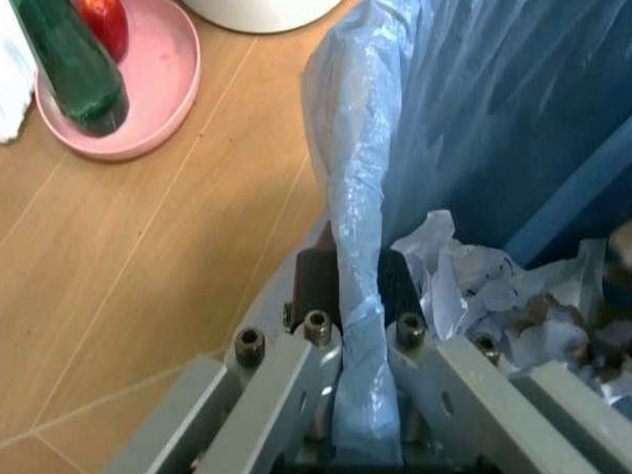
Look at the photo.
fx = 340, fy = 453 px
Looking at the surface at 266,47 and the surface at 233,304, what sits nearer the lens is the surface at 233,304.
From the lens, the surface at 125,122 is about 44.2 centimetres away.
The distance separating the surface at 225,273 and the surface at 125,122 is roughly 21.1 centimetres.
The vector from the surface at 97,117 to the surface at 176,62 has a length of 11.7 centimetres.
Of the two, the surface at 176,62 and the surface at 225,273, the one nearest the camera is the surface at 225,273.
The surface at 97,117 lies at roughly 41.5 centimetres from the camera.
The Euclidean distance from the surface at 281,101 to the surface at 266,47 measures 7.8 centimetres.
